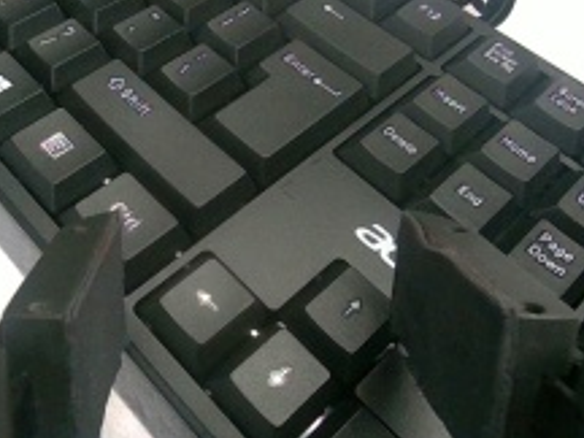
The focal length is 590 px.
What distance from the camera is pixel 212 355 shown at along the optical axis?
0.105 m

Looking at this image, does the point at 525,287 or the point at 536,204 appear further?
the point at 536,204

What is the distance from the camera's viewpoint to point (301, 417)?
0.101m

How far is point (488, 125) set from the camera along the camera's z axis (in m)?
0.145

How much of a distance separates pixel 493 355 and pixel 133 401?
0.069 m

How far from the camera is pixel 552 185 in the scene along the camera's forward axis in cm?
13.9

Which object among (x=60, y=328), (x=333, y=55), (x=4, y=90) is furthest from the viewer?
(x=333, y=55)

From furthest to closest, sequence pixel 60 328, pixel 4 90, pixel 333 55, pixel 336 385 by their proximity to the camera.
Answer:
1. pixel 333 55
2. pixel 4 90
3. pixel 336 385
4. pixel 60 328

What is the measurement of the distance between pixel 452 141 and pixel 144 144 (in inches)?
2.71

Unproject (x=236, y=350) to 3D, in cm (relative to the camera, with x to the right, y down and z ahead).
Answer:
(-1.0, 2.4, 10.8)

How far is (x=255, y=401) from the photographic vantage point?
0.099 m

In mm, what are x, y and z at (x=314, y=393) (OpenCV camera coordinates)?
(4, 30, 102)

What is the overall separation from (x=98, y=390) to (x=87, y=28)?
10.4 cm

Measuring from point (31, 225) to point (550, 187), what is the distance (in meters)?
0.112

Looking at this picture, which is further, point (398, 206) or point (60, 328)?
point (398, 206)

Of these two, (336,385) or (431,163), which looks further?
(431,163)

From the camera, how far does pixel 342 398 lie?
0.106 metres

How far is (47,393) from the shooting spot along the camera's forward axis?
2.55 inches

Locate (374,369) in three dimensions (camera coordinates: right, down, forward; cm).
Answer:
(1.5, 2.7, 11.0)

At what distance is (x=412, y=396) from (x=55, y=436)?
0.213ft

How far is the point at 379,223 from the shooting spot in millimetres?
127

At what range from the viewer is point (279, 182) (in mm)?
129
